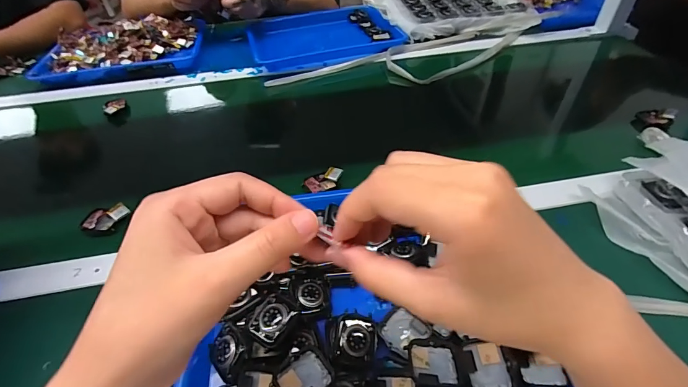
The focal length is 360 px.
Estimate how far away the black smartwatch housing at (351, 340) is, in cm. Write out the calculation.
Edge pixels: (353, 313), (353, 368)
Real size: about 4.8 cm
Size in the image = 368 - 313 = 55 px
Depth = focal length * real size / size in the image = 360 * 4.8 / 55 = 31.4 cm
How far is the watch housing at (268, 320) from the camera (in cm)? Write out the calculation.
Edge pixels: (287, 300), (255, 338)
Real size: about 4.3 cm
Size in the image = sqrt((287 - 255)^2 + (338 - 300)^2) = 50 px
Depth = focal length * real size / size in the image = 360 * 4.3 / 50 = 31.0 cm
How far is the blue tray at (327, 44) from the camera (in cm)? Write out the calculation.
Edge pixels: (253, 59), (408, 36)
Real size: about 35.5 cm
Size in the image = sqrt((408 - 253)^2 + (59 - 36)^2) = 157 px
Depth = focal length * real size / size in the image = 360 * 35.5 / 157 = 81.4 cm
